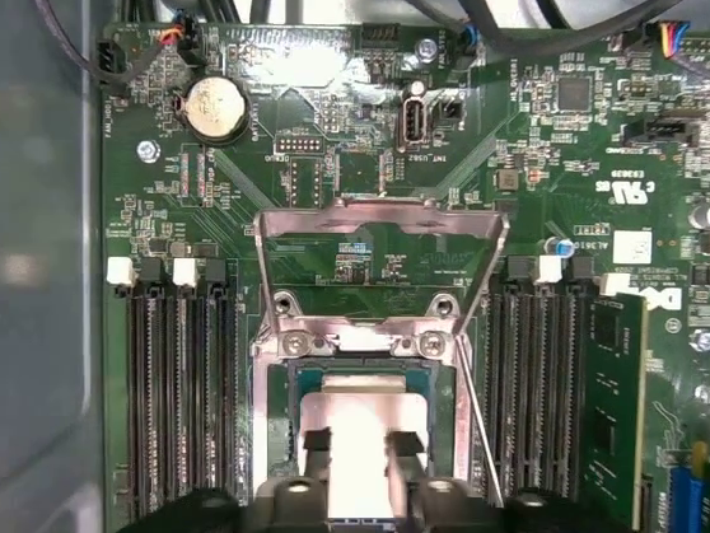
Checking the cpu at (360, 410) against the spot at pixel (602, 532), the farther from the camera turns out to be the cpu at (360, 410).
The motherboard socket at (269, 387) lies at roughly 174 mm from the camera.
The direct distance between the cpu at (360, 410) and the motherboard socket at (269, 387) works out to 33 mm.
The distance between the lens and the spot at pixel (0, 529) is 124 mm.
